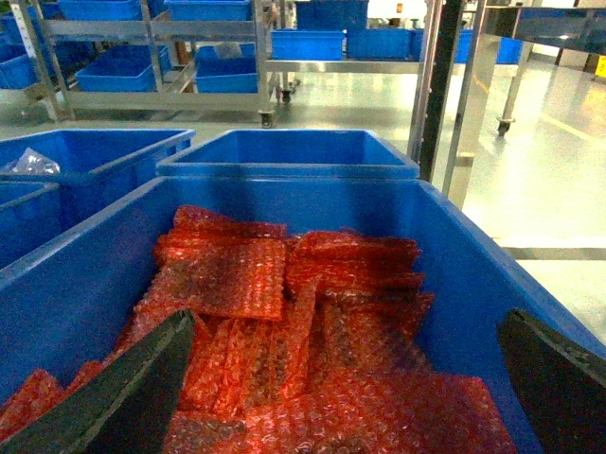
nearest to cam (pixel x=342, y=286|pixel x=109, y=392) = pixel x=109, y=392
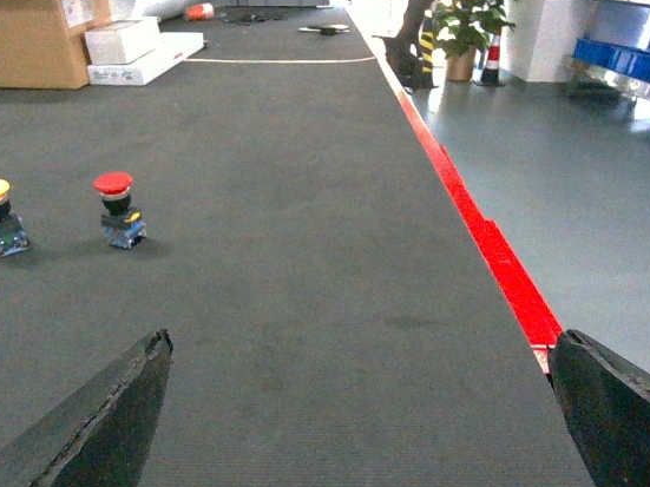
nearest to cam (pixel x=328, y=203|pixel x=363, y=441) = pixel x=363, y=441
